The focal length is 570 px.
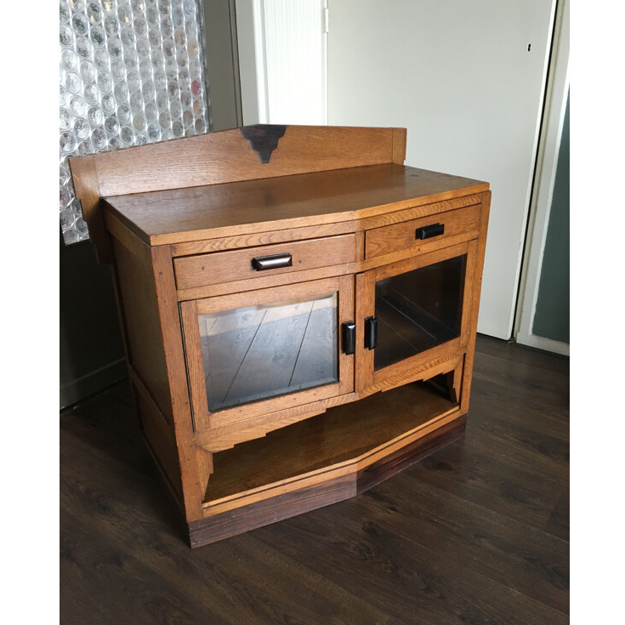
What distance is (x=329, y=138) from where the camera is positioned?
1637mm

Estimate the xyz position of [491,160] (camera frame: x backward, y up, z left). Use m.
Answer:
(-2.14, 0.57, -0.67)

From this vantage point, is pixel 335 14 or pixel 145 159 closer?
pixel 145 159

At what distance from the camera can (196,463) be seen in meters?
1.30

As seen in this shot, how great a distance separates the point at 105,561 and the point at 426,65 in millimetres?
1963

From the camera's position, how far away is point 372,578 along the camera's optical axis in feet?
4.18

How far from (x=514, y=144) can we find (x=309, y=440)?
51.8 inches

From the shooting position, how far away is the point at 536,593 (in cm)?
123

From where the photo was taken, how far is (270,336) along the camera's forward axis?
1.30 metres

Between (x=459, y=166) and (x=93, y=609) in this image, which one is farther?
(x=459, y=166)

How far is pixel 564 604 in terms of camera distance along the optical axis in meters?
1.20

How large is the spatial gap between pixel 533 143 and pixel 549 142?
0.18 feet

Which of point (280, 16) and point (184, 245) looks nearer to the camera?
point (184, 245)

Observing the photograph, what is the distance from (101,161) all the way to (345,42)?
54.4 inches

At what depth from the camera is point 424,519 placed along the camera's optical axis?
144cm

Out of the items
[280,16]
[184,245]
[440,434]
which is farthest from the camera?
[280,16]

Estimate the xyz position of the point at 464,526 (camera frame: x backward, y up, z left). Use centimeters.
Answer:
(-142, -54, -38)

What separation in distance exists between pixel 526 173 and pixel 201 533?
1.64 meters

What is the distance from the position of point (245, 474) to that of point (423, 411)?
57cm

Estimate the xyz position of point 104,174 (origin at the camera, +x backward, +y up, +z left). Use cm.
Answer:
(-135, 32, 49)

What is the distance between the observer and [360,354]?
54.2 inches

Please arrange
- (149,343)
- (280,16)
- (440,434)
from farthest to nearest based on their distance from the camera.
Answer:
(280,16) → (440,434) → (149,343)

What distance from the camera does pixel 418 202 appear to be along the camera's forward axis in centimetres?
134
